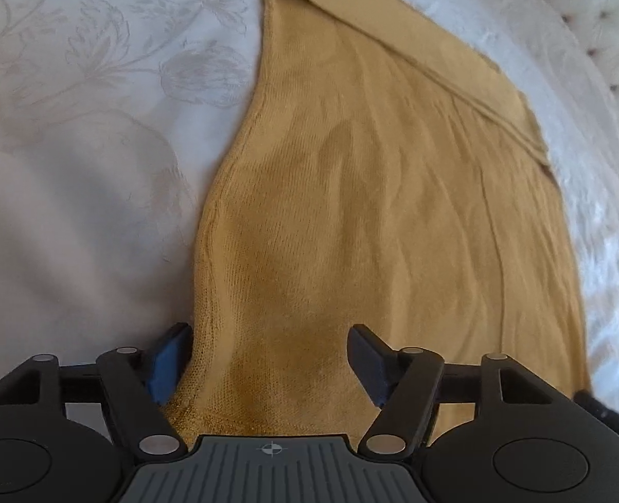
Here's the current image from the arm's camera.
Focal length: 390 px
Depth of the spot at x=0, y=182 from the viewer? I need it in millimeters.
117 millimeters
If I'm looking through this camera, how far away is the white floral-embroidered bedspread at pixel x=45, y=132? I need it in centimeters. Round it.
13 centimeters
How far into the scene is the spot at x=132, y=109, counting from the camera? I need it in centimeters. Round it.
16 centimeters
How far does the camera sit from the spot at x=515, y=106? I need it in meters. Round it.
0.45 meters
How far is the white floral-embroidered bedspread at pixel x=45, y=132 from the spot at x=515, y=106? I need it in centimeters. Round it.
53 centimeters
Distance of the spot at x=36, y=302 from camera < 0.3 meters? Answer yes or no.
Yes
